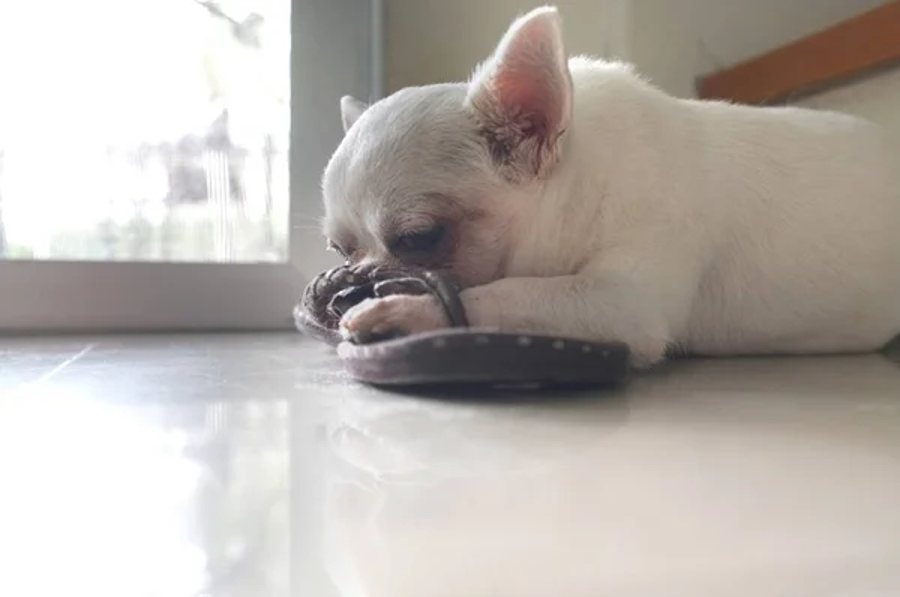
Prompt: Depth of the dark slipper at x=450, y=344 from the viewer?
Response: 25.3 in

